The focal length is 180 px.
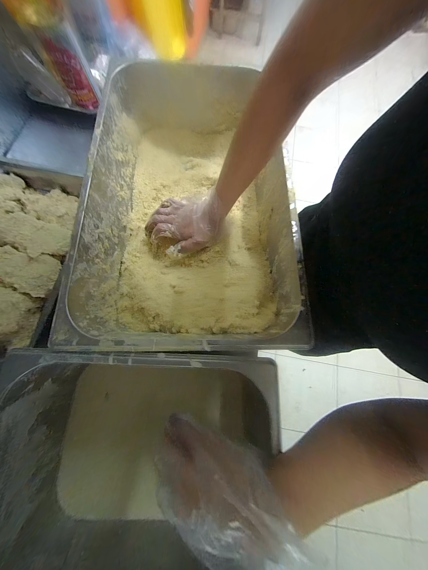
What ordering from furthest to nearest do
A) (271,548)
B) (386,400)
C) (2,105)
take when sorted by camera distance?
(2,105)
(386,400)
(271,548)

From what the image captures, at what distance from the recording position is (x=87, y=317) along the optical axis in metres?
0.248

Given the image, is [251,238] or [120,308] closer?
[120,308]

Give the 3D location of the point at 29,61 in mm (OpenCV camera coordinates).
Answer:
(-411, -498, 407)

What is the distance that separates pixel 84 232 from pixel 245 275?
0.841 feet

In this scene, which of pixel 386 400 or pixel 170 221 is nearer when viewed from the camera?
pixel 386 400

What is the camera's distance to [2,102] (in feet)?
1.370

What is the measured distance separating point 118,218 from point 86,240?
10.8 centimetres

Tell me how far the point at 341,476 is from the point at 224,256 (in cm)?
32.8

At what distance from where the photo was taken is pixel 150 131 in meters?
0.429

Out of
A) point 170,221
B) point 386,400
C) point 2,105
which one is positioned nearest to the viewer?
point 386,400

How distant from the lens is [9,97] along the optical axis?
422 millimetres

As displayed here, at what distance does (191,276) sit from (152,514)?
36.5 centimetres

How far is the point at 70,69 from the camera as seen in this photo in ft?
1.312

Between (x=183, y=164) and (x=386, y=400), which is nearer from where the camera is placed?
(x=386, y=400)

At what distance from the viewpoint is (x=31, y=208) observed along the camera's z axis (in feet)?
1.264

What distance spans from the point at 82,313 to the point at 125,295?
0.317 feet

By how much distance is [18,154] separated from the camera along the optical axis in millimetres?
453

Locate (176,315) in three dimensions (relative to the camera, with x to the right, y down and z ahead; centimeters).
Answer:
(-6.3, 5.0, 30.3)

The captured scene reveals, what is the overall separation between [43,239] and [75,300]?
232 mm

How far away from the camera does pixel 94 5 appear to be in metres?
0.435

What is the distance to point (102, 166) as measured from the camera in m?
0.301

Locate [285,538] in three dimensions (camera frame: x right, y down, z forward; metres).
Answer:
(0.054, 0.191, 0.137)
